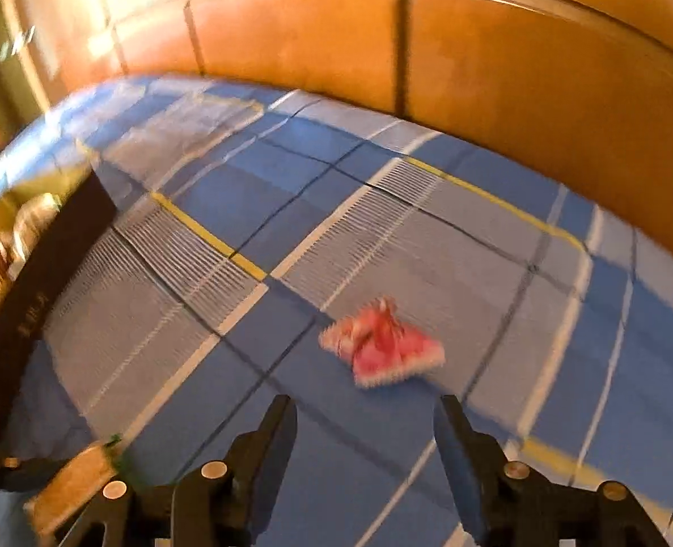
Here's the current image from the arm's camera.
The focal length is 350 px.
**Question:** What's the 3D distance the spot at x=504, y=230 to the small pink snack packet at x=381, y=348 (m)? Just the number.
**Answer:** 0.14

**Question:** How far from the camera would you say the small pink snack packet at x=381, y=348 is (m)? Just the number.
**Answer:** 0.16

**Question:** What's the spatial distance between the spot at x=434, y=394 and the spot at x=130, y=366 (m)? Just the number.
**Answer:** 0.18

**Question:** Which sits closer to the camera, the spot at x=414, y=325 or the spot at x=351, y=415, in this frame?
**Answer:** spot at x=351, y=415

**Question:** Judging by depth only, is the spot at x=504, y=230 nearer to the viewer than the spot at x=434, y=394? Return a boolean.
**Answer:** false

